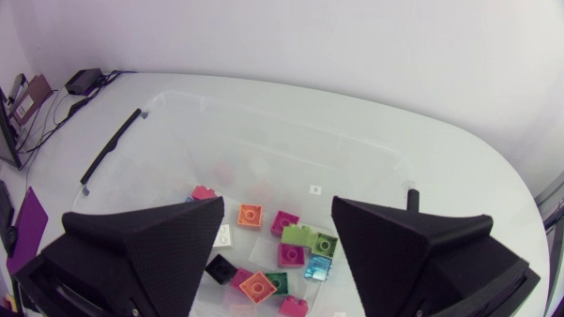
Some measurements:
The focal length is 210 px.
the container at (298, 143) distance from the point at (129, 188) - 196 mm
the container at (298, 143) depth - 196 mm
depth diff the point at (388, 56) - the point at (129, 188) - 187 mm
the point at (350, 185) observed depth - 209 mm
